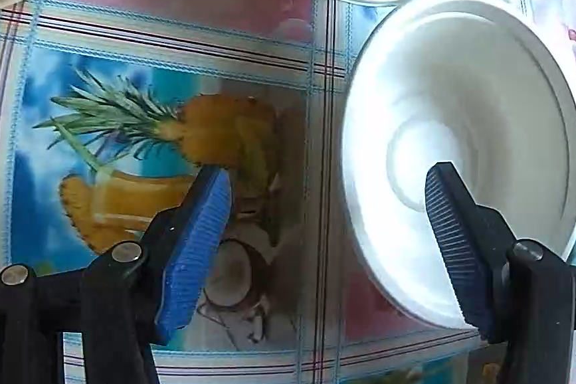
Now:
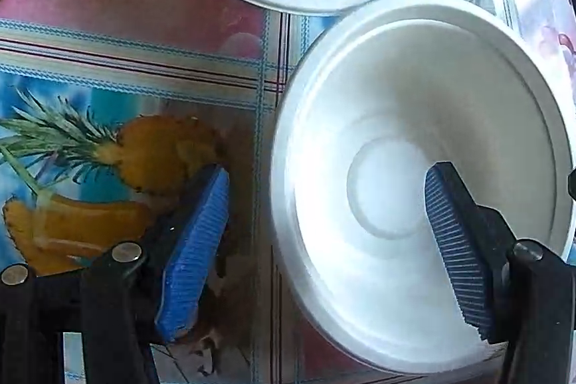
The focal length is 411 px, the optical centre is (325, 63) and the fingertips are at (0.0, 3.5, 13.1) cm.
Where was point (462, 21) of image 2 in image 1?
[494, 16]
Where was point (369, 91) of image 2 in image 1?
[409, 75]
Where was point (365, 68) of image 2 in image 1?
[408, 55]
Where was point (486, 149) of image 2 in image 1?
[507, 135]
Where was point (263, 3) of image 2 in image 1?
out of view
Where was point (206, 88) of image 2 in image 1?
[262, 69]
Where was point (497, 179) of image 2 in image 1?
[516, 161]
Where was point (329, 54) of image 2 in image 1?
[378, 42]
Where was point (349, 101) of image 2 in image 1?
[392, 84]
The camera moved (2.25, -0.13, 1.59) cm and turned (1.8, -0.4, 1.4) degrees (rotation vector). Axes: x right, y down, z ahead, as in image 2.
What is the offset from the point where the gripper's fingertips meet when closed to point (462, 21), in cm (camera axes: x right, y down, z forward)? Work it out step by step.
Match in image 1: (494, 16)
Lens distortion: too large to triangulate
Estimated depth ≈ 16.6 cm
Right of the camera ≈ 5.8 cm
Down from the camera ≈ -1.8 cm
Offset = (right, down, depth) - fingertips = (5.8, -1.8, 16.6) - (0.0, 3.5, 13.1) = (5.8, -5.3, 3.5) cm
Would closing now pinch that exact spot? no
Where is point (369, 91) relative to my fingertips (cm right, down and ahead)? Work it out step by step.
Match in image 1: (409, 75)
Lens distortion: small
Corrected for the turn = (409, 75) rotated by (-1.8, 0.4, -1.4) degrees = (413, 86)
Parallax in x = 413 - 369 = 44 px
Pixels from centre = 413 - 325 = 88 px
Depth = (focal length · move right - pixels from centre · move ahead) / parallax = (411 · 2.25 - 88 · 1.59) / 44 = (924.75 - 139.92) / 44 = 784.83 / 44 = 17.8 cm
Right of the camera = (x - centre x) · depth / focal length = (369 - 325) · 17.8 / 411 = 1.9 cm
Down from the camera = (y - centre y) · depth / focal length = (91 - 63) · 17.8 / 411 = 1.2 cm
Offset = (right, down, depth) - fingertips = (1.9, 1.2, 17.8) - (0.0, 3.5, 13.1) = (1.9, -2.3, 4.7) cm
Would closing now pinch that exact spot? no
